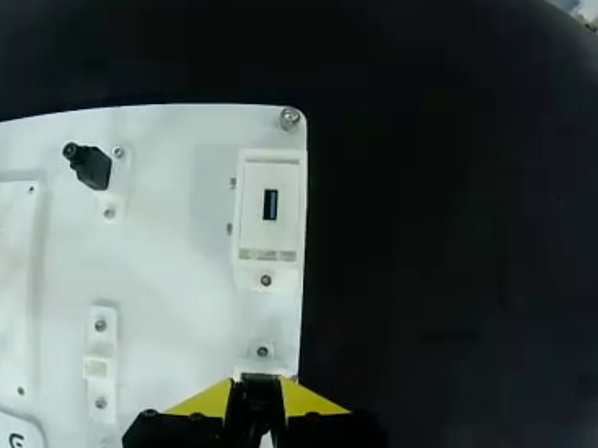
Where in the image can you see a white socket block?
(268, 210)
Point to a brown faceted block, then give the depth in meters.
not found
